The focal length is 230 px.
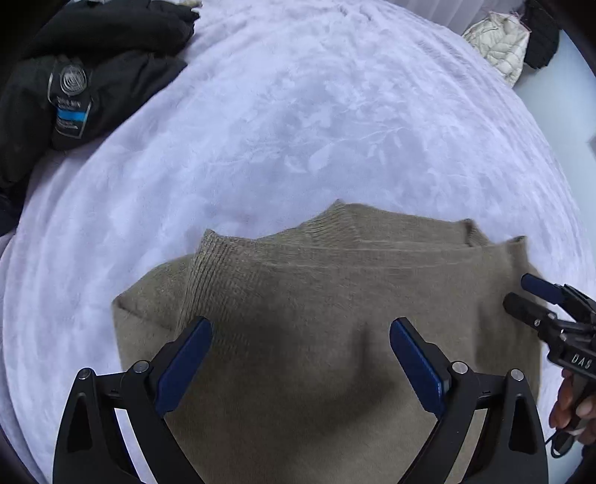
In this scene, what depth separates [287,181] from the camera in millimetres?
173

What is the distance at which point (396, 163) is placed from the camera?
19.0 cm

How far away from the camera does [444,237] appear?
6.59 inches

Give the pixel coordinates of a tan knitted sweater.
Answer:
(317, 298)

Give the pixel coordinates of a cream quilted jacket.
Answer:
(502,48)

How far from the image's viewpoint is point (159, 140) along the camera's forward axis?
0.175 metres

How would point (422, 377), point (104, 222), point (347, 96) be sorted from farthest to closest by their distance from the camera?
1. point (347, 96)
2. point (104, 222)
3. point (422, 377)

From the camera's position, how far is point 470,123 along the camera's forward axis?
0.237 m

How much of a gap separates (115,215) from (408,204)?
0.855 ft

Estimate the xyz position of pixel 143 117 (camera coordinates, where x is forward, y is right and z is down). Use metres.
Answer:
(0.182, -0.175, -0.151)

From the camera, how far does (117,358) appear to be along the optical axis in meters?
0.127

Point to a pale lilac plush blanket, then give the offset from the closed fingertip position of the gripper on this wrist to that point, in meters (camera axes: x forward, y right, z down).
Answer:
(317, 111), offset (0.066, 0.019, -0.173)

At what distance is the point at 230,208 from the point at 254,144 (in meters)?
0.063

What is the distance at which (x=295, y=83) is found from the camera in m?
0.208

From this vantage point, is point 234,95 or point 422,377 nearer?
point 422,377

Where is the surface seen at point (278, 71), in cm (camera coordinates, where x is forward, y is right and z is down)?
(21.2, -2.4, -21.6)

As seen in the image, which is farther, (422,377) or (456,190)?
(456,190)

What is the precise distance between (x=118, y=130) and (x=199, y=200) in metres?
0.166

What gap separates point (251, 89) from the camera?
0.200 meters

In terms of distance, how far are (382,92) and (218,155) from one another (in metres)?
0.211
